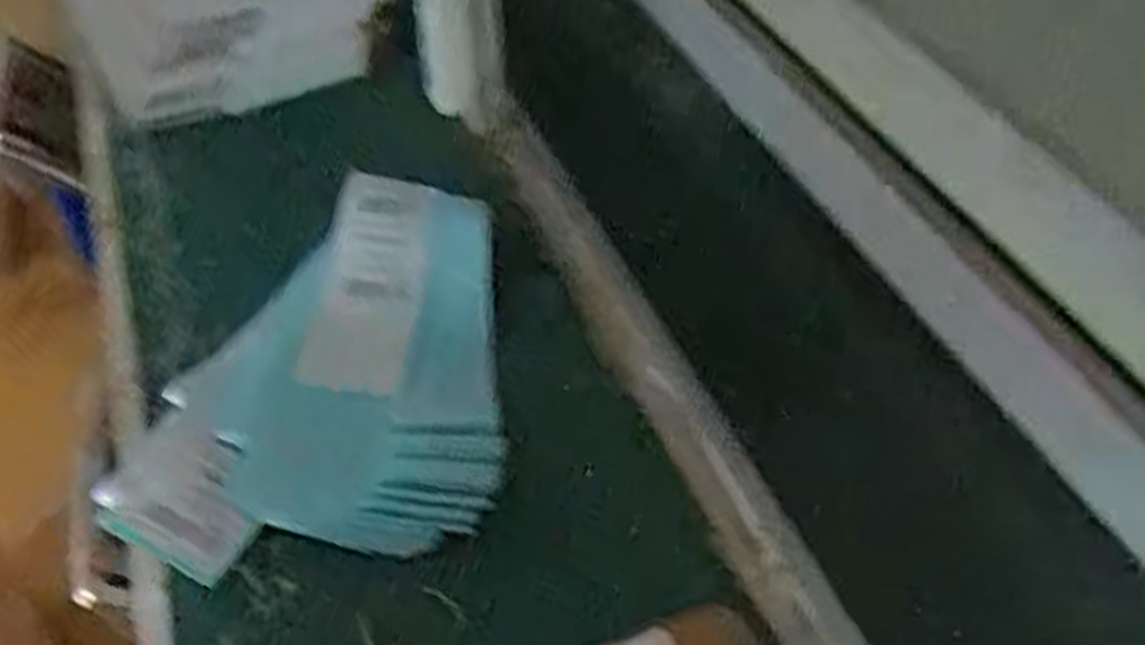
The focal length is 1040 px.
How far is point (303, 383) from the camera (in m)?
0.778
